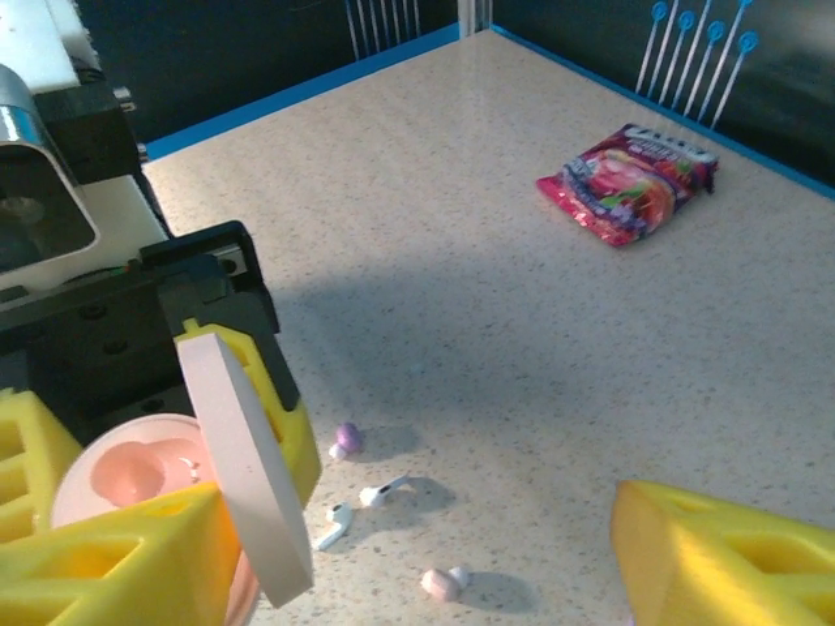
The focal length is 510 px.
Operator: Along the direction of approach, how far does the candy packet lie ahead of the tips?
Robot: Roughly 40.2 centimetres
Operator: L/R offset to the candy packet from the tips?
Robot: 18.4 centimetres to the right
